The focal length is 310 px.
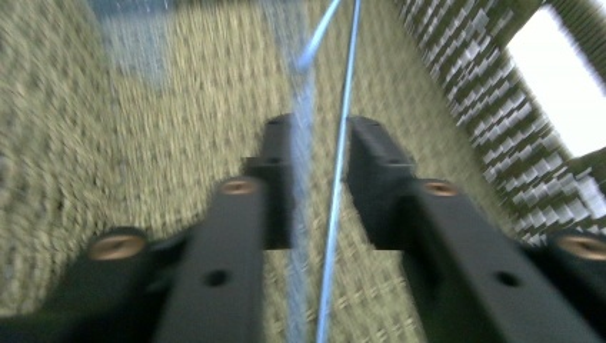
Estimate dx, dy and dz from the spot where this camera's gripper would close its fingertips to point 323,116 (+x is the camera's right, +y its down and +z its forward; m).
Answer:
(0.011, -0.037, 0.129)

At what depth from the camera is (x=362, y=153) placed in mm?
99

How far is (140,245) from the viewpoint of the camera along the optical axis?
0.062m

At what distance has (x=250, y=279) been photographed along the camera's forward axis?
54 millimetres

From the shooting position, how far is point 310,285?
0.610 feet

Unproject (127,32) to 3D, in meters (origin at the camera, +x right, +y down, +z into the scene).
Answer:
(-0.133, -0.106, 0.233)

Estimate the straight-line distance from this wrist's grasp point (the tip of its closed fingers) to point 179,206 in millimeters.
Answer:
118

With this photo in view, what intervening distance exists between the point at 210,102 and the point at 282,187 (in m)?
0.160

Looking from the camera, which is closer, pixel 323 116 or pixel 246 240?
pixel 246 240

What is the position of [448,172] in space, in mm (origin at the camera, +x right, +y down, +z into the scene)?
(111, 0, 237)

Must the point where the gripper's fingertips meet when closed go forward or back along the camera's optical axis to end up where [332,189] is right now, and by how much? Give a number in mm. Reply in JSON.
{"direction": "forward", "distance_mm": 106}

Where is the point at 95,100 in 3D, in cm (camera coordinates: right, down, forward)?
(-13.2, -4.5, 19.5)

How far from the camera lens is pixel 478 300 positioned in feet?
0.165

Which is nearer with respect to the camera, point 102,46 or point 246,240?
point 246,240

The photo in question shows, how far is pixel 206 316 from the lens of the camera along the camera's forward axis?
48 mm

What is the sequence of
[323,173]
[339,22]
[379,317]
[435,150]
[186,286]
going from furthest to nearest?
[339,22]
[435,150]
[323,173]
[379,317]
[186,286]

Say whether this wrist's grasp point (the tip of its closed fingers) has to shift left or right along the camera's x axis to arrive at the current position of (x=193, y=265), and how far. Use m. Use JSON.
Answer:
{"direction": "left", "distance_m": 0.025}

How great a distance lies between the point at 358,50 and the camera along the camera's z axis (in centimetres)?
26.8

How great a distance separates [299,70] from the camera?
25.0 centimetres

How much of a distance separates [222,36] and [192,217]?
15.0 cm

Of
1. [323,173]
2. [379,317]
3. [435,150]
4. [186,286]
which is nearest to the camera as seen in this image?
[186,286]

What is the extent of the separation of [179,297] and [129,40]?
242 mm

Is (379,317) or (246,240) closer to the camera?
(246,240)

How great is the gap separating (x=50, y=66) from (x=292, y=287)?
0.173 meters

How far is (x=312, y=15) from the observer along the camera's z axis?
27.5 cm

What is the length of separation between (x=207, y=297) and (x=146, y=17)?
0.260 meters

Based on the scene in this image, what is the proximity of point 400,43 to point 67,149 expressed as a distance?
265 millimetres
